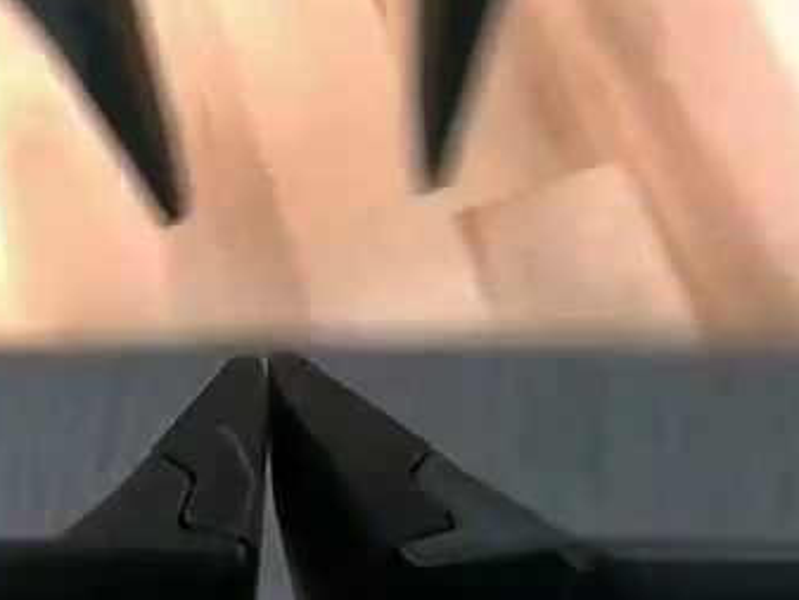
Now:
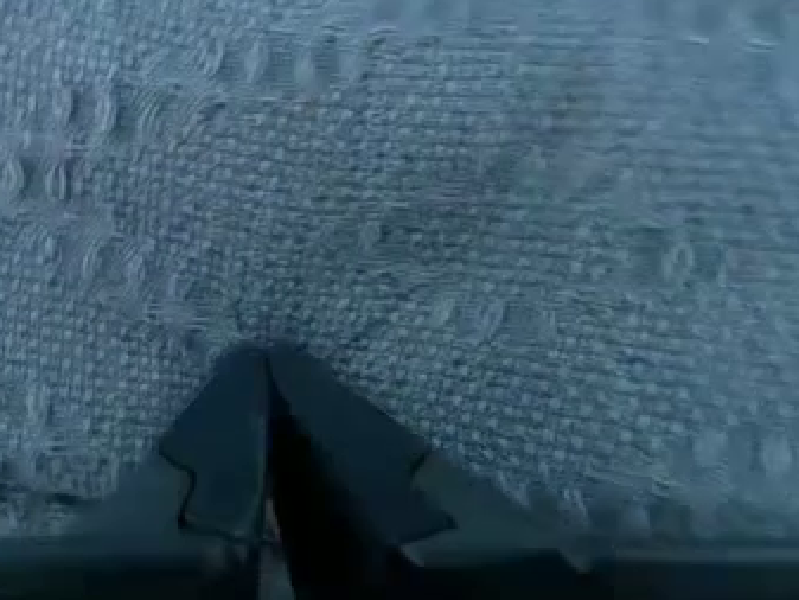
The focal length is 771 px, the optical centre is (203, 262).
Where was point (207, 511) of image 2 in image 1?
on the gripper
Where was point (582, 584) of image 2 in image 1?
on the gripper
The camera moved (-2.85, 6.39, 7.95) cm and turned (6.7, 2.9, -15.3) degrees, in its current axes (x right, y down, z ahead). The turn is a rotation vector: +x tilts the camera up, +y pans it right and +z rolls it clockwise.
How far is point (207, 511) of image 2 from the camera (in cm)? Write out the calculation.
In image 1: it moves with the camera, so can't triangulate
Depth ~ 6.2 cm
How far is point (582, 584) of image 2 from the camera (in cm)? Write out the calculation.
In image 1: it moves with the camera, so can't triangulate
Depth ~ 3.6 cm
